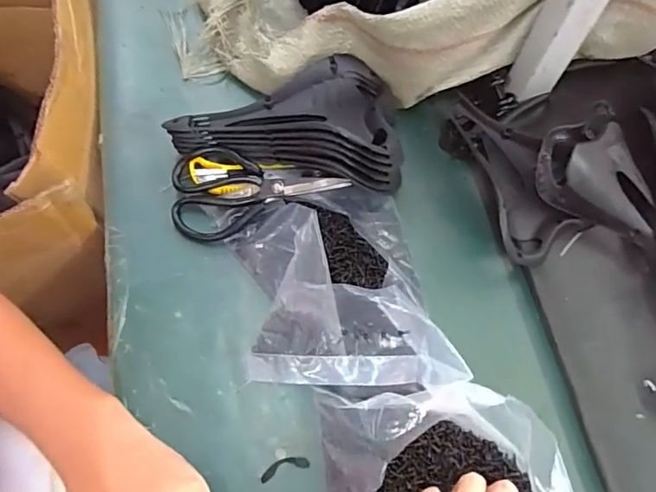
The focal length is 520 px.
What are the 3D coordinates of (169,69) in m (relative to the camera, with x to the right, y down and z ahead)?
(-0.201, -0.223, 0.657)

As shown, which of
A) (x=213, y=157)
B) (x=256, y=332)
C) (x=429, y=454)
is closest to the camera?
(x=429, y=454)

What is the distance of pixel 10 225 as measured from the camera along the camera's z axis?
0.50 m

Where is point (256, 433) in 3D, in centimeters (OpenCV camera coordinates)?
(-6.8, 17.7, 48.8)

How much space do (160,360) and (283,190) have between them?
211 mm

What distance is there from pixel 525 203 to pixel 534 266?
0.239ft

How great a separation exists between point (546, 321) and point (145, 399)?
0.41m

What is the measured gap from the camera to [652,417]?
49.3 centimetres

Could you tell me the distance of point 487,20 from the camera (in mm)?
531

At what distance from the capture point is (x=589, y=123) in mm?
566

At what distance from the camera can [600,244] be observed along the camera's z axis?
578mm

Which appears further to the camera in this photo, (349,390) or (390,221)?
(390,221)

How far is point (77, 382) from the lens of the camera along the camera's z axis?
418 millimetres

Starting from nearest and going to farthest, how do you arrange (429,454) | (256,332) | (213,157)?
1. (429,454)
2. (256,332)
3. (213,157)

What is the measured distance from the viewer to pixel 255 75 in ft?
2.15

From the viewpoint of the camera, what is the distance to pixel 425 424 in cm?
44.3

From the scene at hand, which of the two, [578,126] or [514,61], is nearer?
[578,126]

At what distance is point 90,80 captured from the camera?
64.0 centimetres

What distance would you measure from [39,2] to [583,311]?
971 millimetres

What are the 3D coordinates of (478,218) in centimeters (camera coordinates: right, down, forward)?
(17.6, -3.2, 60.4)

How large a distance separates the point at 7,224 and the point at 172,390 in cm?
22.5

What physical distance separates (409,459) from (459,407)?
0.246ft

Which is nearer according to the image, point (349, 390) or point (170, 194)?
point (349, 390)
